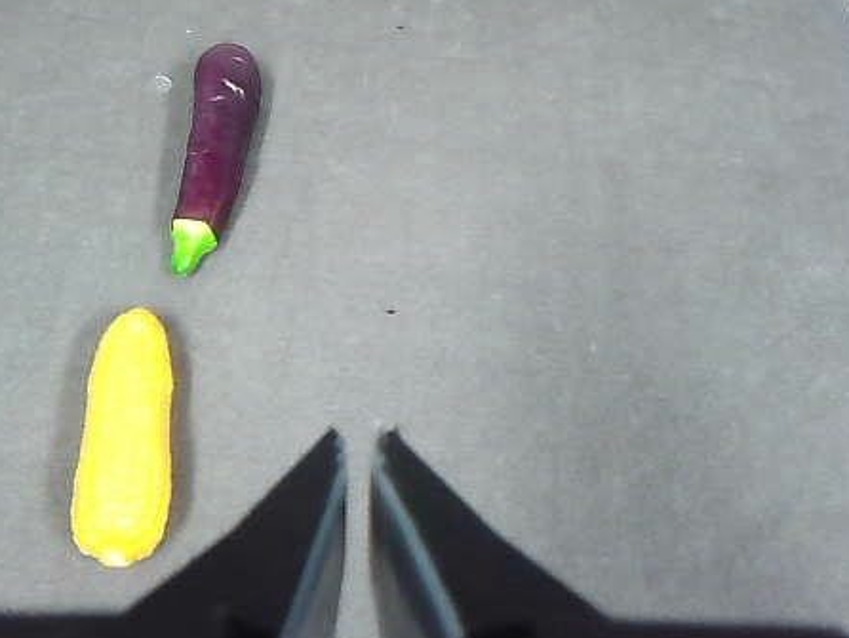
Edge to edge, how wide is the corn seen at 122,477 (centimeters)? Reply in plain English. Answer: Side to side, the width of the corn seen at 122,477 is about 4.0 cm.
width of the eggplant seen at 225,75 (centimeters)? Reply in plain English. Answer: The span of the eggplant seen at 225,75 from edge to edge is 3.4 cm.
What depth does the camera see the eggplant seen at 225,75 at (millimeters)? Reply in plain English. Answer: The estimated depth of the eggplant seen at 225,75 from the camera is 532 mm.
